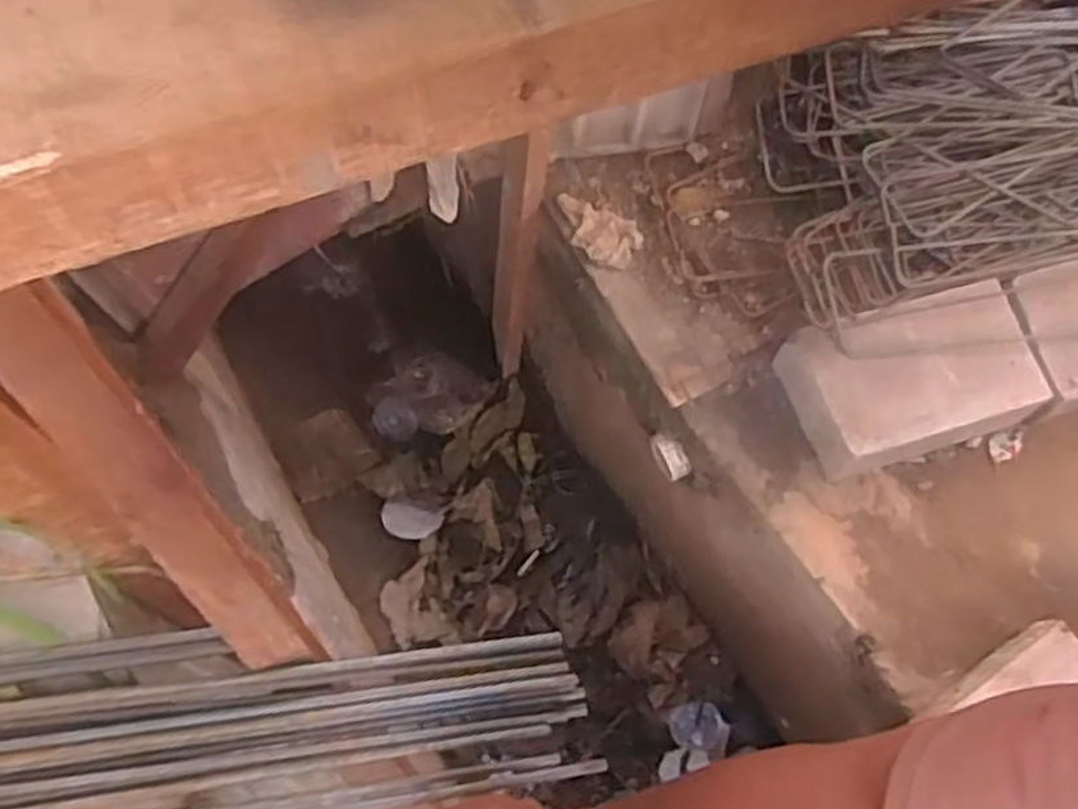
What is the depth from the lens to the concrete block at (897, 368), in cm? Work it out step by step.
Opposite edges: (793, 411), (1028, 342)
True size across the line of sight ≈ 35.2 cm
Size in pixels = √((1028 - 793)² + (411 - 342)²) = 245 px
Focal length ≈ 900 px
Depth = focal length · true size / size in pixels = 900 · 35.2 / 245 = 129.3 cm
